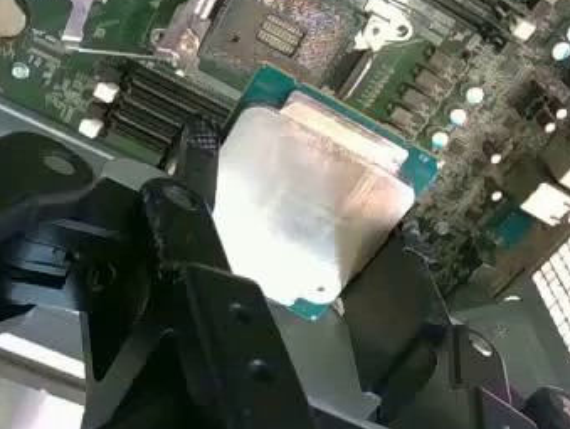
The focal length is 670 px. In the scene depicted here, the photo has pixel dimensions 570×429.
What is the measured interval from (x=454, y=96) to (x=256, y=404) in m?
0.28

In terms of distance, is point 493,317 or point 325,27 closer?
point 325,27

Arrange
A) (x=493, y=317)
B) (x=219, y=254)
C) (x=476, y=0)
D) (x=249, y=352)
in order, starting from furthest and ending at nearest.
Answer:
(x=493, y=317) → (x=476, y=0) → (x=219, y=254) → (x=249, y=352)

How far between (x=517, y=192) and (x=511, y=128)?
31 mm

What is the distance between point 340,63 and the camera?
0.31 m

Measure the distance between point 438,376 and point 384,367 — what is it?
0.058ft

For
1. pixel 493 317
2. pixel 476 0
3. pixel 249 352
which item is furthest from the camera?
pixel 493 317

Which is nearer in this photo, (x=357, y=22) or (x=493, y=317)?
(x=357, y=22)

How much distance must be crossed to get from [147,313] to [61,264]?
1.8 centimetres

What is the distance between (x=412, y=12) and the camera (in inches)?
11.84

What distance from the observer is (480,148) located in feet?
1.11

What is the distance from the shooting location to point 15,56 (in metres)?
0.31

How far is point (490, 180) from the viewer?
13.72 inches

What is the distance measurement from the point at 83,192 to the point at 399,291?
7.0 cm

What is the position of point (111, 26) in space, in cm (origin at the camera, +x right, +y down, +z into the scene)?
(-7.8, -8.5, 30.1)

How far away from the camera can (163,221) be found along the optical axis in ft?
0.34

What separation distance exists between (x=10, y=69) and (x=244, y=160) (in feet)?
0.71

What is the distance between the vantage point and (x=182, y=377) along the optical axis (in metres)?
0.08

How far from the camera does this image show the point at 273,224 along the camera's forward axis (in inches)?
5.76

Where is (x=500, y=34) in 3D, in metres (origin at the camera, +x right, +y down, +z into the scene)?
(0.092, -0.077, 0.294)

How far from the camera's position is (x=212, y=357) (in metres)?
0.07

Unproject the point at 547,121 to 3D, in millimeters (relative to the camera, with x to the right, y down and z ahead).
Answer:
(124, -44, 324)

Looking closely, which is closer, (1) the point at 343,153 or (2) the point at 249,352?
(2) the point at 249,352
